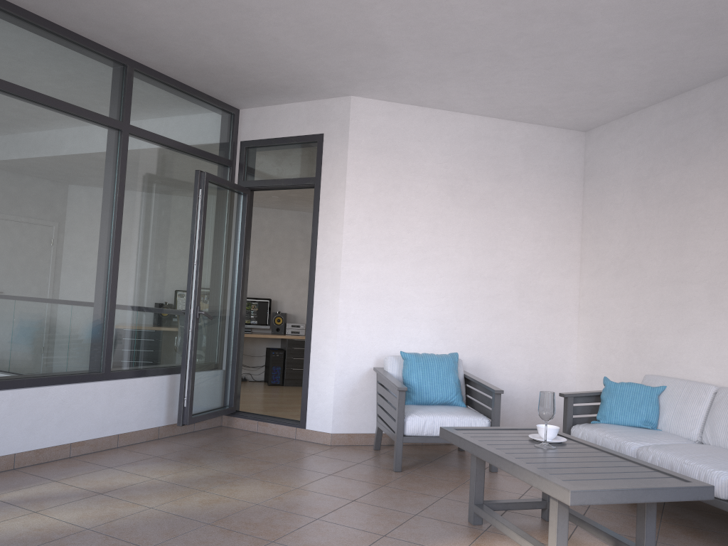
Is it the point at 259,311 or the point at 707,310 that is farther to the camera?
the point at 259,311

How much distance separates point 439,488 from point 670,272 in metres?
2.41

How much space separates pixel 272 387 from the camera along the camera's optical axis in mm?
9101

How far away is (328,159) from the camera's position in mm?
5344

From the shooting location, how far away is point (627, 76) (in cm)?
453

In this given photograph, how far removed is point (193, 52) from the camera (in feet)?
14.9

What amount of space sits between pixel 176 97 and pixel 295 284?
5092 millimetres

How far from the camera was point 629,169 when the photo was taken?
17.4ft

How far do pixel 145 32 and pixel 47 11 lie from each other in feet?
1.94

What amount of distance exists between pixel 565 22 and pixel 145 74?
310cm

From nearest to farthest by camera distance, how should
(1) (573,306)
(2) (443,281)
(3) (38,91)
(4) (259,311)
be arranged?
1. (3) (38,91)
2. (2) (443,281)
3. (1) (573,306)
4. (4) (259,311)

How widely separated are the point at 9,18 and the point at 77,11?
0.41 meters

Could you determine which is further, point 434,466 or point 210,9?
point 434,466

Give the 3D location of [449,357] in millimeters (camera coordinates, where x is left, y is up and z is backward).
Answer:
(-684, -672, -5030)

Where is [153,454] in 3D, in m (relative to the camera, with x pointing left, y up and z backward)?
(1.51, -1.30, -4.52)

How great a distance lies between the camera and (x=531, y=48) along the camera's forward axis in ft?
13.6

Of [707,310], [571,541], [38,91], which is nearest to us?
[571,541]

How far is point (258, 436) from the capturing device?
534 centimetres

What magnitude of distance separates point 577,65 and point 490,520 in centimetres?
306

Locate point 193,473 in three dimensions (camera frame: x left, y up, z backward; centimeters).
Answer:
(111, -130, -410)

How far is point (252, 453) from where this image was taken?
4713 mm

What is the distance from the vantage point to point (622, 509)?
3.85 metres

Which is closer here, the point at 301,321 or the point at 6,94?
the point at 6,94
